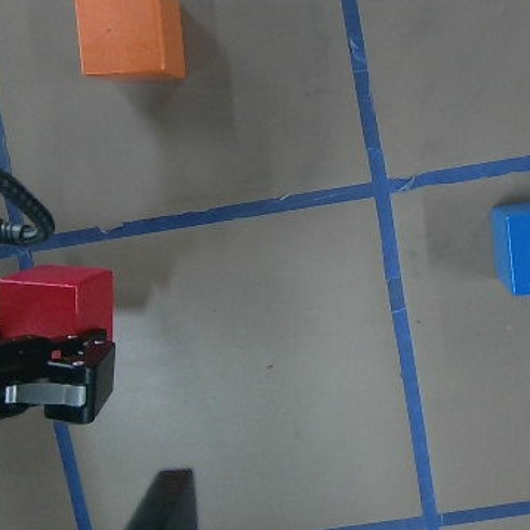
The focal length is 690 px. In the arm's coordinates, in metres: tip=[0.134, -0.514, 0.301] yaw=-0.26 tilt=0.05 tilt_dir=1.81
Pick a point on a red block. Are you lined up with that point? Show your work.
Red block: at (48, 299)
Going straight down, the gripper lands at: (379, 286)
Offset right in the picture ≈ -0.183 m
Offset up in the picture ≈ 0.010 m
Picture right, in the arm's axes = (cos(yaw), sin(yaw)) = (cos(-0.26), sin(-0.26)) = (0.966, -0.257)
Picture up, in the arm's axes = (-sin(yaw), cos(yaw)) = (0.257, 0.966)
Move = offset right × picture right + offset up × picture up = -0.183 × (0.966, -0.257) + 0.010 × (0.257, 0.966) = (-0.174, 0.057) m
Goal = tip + move = (0.134, -0.514) + (-0.174, 0.057) = (-0.040, -0.457) m
Length of the move = √((-0.174)² + 0.057²) = 0.183 m
Lined up (within 0.02 m)? 0.183 ≥ 0.02, so no
